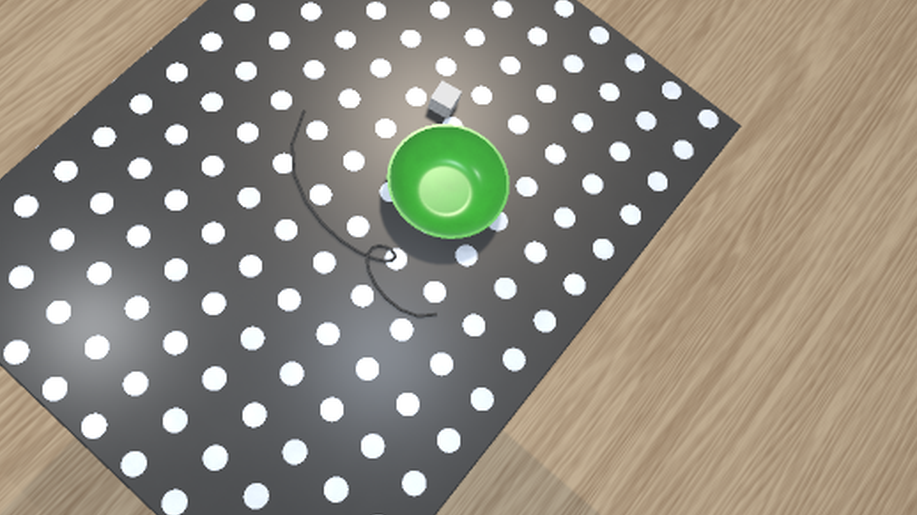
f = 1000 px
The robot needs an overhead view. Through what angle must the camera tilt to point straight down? approximately 19 degrees
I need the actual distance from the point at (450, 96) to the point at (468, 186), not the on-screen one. approximately 0.10 m
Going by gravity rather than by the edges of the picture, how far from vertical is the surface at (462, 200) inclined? approximately 89 degrees
